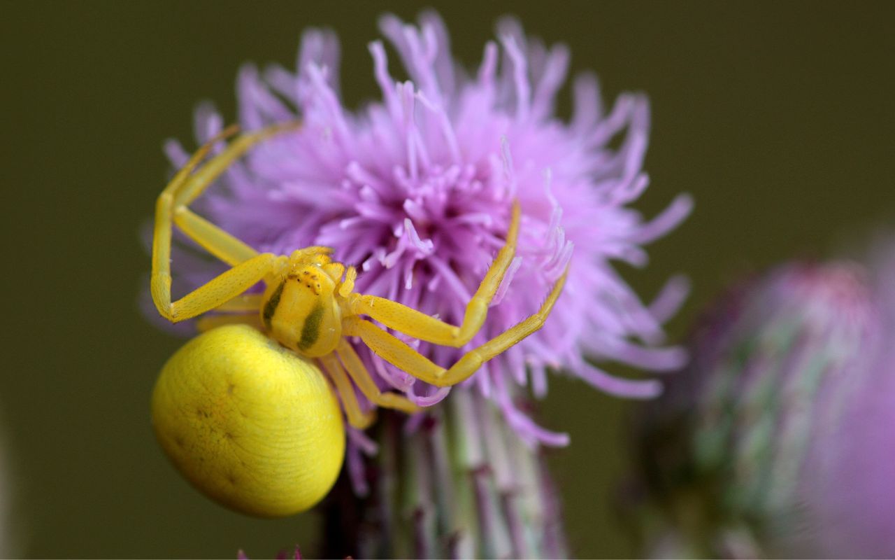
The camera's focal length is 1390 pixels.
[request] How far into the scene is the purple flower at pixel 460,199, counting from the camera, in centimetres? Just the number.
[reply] 4.4
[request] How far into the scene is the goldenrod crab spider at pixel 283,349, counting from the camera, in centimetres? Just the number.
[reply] 4.1
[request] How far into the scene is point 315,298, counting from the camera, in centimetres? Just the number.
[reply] 4.1
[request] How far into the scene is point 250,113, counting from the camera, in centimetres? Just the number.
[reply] 5.0
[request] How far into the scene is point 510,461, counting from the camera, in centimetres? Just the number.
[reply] 4.6
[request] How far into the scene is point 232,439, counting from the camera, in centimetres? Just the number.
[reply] 3.9
